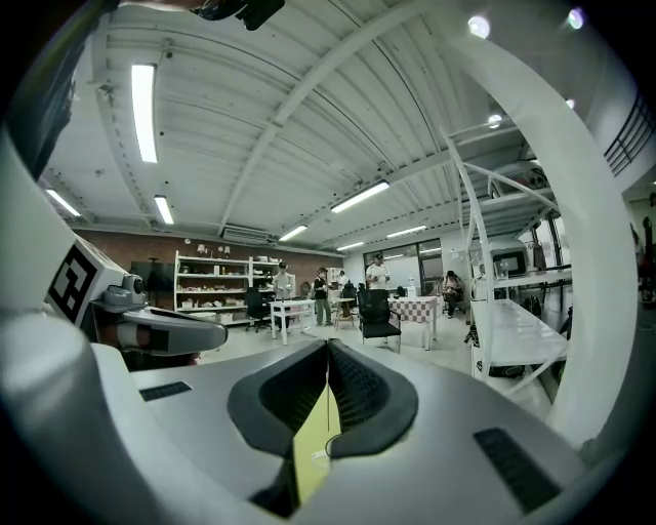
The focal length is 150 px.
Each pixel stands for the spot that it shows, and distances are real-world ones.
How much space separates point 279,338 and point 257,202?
2921 millimetres

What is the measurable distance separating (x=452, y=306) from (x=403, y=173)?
3.361 metres

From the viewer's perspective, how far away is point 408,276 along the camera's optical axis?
4.835 m

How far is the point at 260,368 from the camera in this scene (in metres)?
0.064

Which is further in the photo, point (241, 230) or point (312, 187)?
point (241, 230)

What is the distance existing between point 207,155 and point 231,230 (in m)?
2.483

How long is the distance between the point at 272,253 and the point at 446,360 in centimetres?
522.2

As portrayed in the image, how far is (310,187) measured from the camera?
2.697m

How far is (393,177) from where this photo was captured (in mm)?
2282

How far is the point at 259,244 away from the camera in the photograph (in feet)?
16.098

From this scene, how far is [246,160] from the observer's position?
1856mm

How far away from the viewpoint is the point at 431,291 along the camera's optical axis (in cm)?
435.2

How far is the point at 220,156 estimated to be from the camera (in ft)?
5.456

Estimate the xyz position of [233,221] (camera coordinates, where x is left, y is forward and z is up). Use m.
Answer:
(2.623, 3.773, 1.144)

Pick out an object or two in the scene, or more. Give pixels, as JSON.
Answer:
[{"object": "cup", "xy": [321, 455]}]

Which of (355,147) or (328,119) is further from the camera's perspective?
(355,147)

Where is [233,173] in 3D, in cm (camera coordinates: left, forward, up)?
(154.8, 206.3, 145.6)

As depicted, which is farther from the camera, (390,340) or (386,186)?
(390,340)
